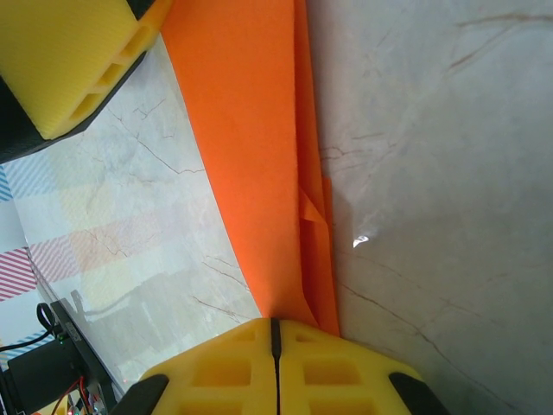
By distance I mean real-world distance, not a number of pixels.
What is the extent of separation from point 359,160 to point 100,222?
180mm

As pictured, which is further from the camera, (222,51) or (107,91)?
(107,91)

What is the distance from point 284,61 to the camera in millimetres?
65

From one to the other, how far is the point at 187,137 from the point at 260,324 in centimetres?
5.9

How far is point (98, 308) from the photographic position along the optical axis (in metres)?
0.27

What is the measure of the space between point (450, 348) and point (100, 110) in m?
0.11

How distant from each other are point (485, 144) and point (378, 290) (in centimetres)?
3.4

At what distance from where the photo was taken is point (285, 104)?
68mm

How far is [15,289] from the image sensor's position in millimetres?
606

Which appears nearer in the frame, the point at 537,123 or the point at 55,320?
the point at 537,123

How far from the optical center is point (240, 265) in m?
0.10

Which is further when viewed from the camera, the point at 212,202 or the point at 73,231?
the point at 73,231

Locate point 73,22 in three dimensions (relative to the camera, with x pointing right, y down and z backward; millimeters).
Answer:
(-45, -42, -76)

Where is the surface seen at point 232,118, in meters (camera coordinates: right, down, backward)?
(-0.010, -0.022, -0.081)

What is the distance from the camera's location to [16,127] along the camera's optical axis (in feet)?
0.28

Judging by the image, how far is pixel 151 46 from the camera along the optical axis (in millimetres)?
102

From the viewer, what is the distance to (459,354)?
58 mm

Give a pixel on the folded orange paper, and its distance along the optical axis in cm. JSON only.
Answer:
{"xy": [260, 156], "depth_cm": 7.7}
